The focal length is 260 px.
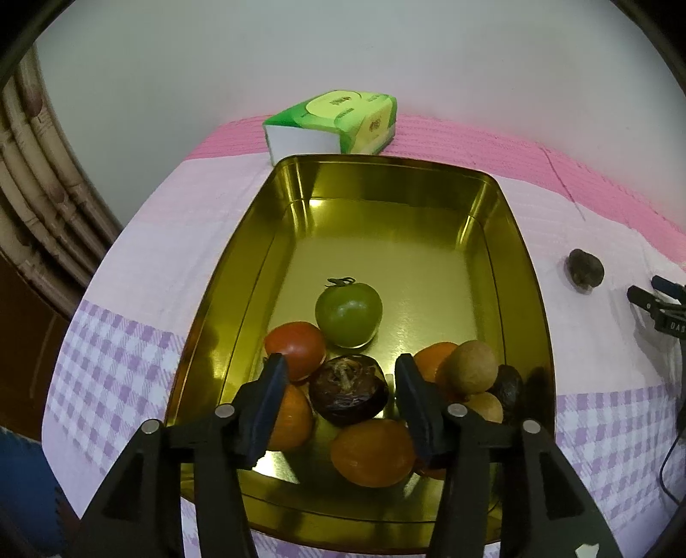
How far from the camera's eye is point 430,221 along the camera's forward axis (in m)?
0.208

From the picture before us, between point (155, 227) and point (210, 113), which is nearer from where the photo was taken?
point (155, 227)

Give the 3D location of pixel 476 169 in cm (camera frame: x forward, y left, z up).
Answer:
(26.0, -15.9, 14.5)

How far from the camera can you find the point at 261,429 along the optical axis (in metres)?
0.070

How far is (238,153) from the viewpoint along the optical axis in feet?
1.002

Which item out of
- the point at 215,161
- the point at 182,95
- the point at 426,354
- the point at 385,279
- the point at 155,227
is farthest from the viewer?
the point at 182,95

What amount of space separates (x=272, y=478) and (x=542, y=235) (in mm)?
296

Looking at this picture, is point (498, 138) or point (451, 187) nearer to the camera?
point (451, 187)

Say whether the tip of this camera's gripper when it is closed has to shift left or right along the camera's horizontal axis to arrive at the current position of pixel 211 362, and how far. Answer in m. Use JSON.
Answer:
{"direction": "left", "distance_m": 0.070}

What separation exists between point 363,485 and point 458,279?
0.147 meters

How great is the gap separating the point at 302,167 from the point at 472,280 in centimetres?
16.0

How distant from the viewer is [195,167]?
0.985 ft

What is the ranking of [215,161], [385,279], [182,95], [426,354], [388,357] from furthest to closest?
[182,95] → [215,161] → [385,279] → [388,357] → [426,354]

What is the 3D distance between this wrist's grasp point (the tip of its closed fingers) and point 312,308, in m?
0.052

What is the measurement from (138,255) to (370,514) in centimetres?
29.8

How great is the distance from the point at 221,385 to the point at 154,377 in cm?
6.3

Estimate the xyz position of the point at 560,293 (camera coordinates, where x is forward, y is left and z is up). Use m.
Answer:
(0.167, -0.184, -0.001)

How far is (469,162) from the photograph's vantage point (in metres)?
0.267

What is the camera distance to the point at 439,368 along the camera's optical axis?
11.3cm

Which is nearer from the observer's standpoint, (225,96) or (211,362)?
(211,362)

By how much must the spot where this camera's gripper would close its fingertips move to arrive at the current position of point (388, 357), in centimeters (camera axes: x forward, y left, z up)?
(2.2, -2.8, -0.4)

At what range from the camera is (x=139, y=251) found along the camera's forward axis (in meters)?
0.218

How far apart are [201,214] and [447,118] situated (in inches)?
14.97

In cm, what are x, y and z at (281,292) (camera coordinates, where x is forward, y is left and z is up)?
(18.0, 4.2, 0.0)

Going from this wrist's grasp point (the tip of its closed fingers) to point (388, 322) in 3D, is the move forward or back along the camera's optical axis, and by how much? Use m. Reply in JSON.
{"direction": "forward", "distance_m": 0.034}

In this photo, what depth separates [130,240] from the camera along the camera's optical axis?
0.230m

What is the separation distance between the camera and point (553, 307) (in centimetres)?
16.1
